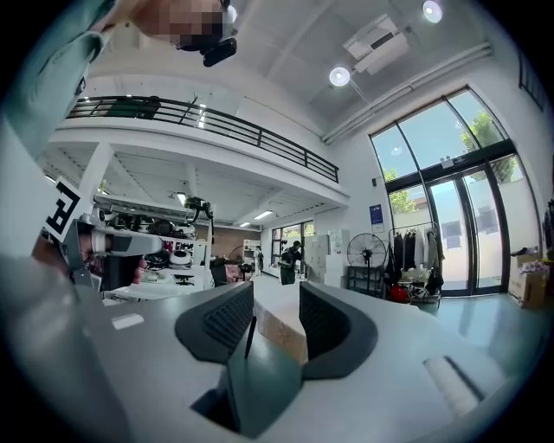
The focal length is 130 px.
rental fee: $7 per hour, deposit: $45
### What's the distance from my viewpoint to point (265, 131)? Give it in m.
2.61

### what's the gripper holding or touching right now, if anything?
a light brown box-like block, it seems

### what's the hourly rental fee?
the rental fee is $7 per hour.

### Tell me if point (353, 186) is beyond 7 m from the camera.
nope

### How far away does the spot at (283, 331) sit from the point where this was shot? Give it in m.
0.55

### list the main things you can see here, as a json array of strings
["gripper jaws", "light brown block", "person", "fan", "hanging clothes", "glass doors", "balcony railing", "ceiling lights", "cardboard boxes"]

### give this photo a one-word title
workshop

